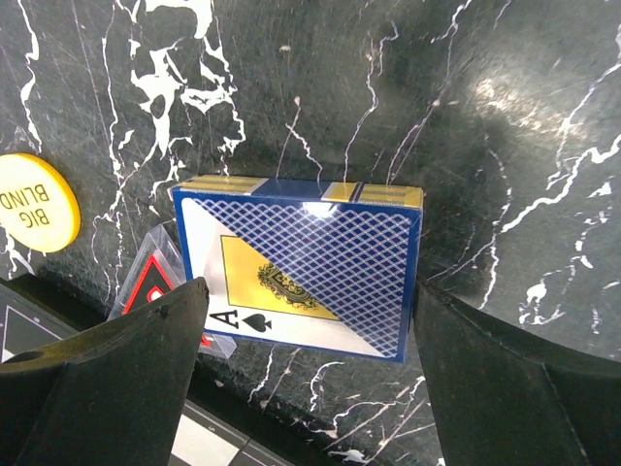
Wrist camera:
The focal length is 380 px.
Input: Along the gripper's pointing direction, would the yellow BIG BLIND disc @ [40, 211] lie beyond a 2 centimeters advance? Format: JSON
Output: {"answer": true}
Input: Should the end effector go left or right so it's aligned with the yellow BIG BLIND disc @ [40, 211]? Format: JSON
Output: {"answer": "left"}
